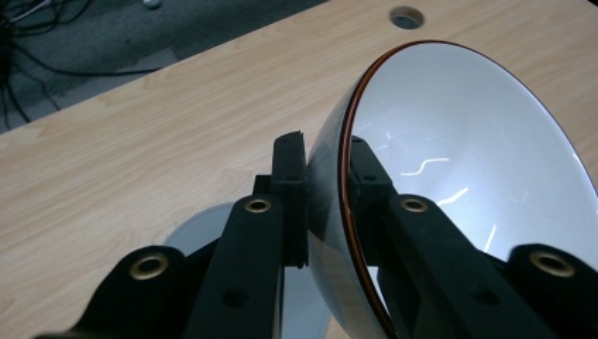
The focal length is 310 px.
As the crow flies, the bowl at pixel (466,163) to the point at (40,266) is 35.0 centimetres.
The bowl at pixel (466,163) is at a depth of 17.2 centimetres.
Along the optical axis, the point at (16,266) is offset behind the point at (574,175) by 12.2 centimetres.
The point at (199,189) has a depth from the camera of 30.5 centimetres.
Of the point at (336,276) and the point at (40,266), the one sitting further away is the point at (40,266).
